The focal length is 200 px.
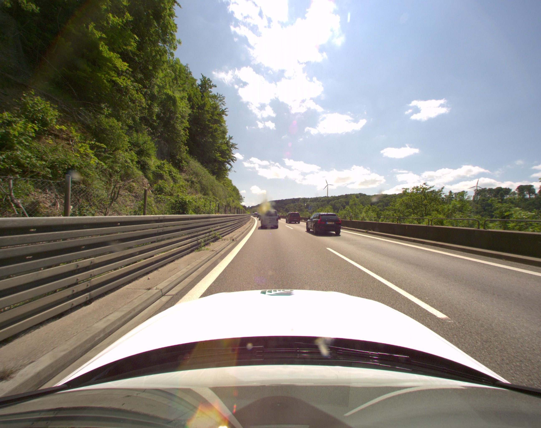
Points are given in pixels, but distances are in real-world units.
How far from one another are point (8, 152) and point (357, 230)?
19.1 meters

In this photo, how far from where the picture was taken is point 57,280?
2.67m

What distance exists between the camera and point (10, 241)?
220 cm

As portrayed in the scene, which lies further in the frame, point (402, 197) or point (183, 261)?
point (402, 197)

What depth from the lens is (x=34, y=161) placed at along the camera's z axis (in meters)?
6.95

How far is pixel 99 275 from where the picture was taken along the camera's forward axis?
334cm

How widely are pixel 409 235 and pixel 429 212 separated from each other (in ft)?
50.6

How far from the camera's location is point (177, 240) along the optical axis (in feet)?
20.7

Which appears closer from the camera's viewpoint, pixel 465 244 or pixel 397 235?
pixel 465 244

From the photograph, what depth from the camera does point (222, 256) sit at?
729 cm

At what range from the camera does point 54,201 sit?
7091 mm

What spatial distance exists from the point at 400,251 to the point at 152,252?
27.9 ft

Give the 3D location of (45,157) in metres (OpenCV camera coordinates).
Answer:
(-8.64, -2.07, 7.65)

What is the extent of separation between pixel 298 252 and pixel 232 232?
8834 millimetres

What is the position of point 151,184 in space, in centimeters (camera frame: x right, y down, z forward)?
(-850, -195, 1399)

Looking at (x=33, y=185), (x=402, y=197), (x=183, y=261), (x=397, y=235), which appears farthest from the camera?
(x=402, y=197)

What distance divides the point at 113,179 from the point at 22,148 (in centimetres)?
333

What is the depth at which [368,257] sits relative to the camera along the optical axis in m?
7.01

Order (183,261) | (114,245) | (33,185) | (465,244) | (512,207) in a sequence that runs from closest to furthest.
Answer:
(114,245) → (183,261) → (33,185) → (465,244) → (512,207)

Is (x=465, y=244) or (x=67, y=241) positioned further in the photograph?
(x=465, y=244)

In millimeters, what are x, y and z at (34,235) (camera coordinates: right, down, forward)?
(-2860, 265, 2410)

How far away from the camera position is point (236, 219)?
1781 centimetres

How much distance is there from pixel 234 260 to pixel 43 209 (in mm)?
6201
